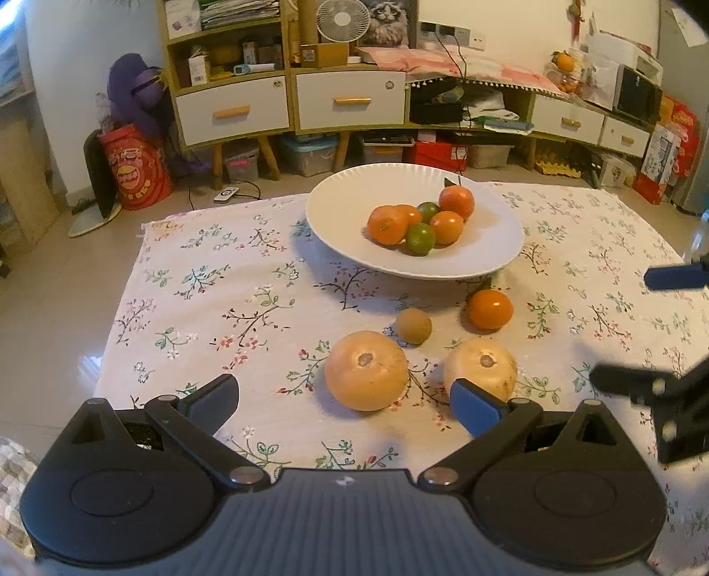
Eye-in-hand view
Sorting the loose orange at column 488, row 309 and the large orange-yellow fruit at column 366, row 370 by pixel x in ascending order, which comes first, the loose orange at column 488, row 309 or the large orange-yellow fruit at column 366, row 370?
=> the large orange-yellow fruit
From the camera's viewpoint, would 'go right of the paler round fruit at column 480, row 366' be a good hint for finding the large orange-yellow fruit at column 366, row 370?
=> no
